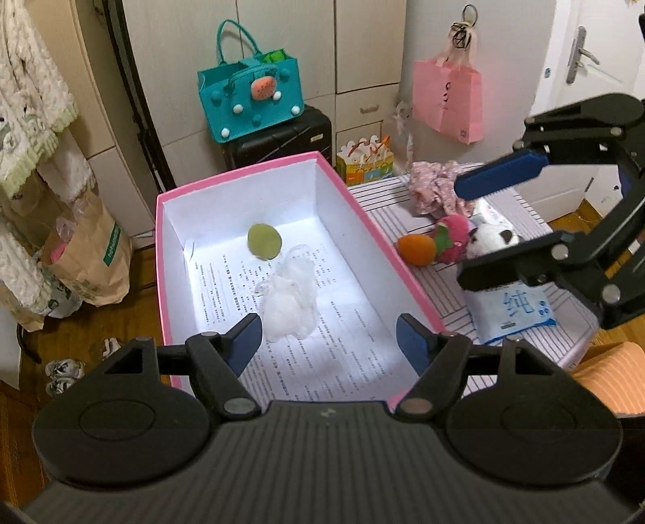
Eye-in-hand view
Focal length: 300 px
If a pointer moved straight across the picture from left to right, would it pass the orange sponge near [417, 250] before the green egg-shaped sponge near [265, 241]?
no
If the arm picks up the green egg-shaped sponge near [265, 241] and sets it down on the orange sponge near [417, 250], is its sideways motion in the image leftward?
no
